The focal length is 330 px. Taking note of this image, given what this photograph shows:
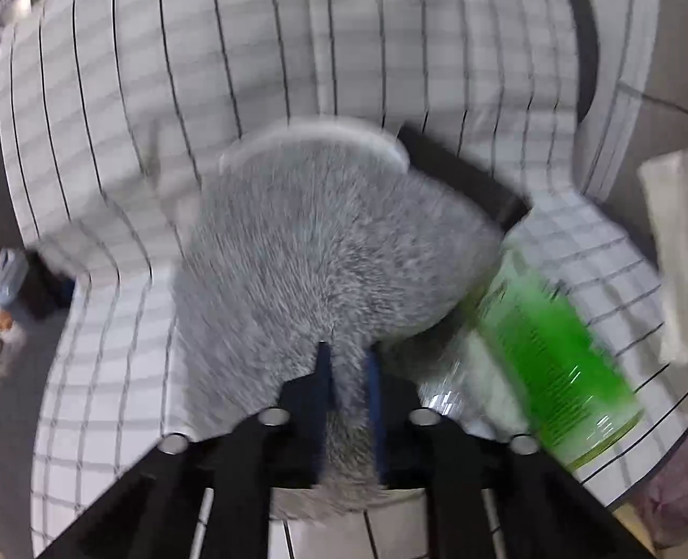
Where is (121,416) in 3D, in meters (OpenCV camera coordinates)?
(-0.187, 0.116, 0.212)

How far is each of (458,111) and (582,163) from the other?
1.252 ft

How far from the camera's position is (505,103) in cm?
30.1

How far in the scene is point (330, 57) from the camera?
0.781 feet

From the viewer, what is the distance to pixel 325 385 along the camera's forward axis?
0.10 meters

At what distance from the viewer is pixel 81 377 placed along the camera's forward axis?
9.36 inches

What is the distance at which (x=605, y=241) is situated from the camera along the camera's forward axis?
299 mm

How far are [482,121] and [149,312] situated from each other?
41.1 cm

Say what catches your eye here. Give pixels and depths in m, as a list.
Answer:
- green bottle [557,352]: 0.157 m
- grey fuzzy cloth [322,256]: 0.155 m

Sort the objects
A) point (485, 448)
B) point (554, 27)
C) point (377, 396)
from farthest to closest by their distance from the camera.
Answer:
1. point (554, 27)
2. point (377, 396)
3. point (485, 448)

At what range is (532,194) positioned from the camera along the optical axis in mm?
372

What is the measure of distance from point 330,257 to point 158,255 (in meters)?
0.26

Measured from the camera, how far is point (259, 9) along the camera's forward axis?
19.1 centimetres

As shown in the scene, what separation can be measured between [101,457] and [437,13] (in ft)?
1.64

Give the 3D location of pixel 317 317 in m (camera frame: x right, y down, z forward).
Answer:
(-0.011, 0.016, 0.139)

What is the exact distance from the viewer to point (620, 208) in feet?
1.59

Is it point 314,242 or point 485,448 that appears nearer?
point 485,448

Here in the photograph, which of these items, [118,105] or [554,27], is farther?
[554,27]
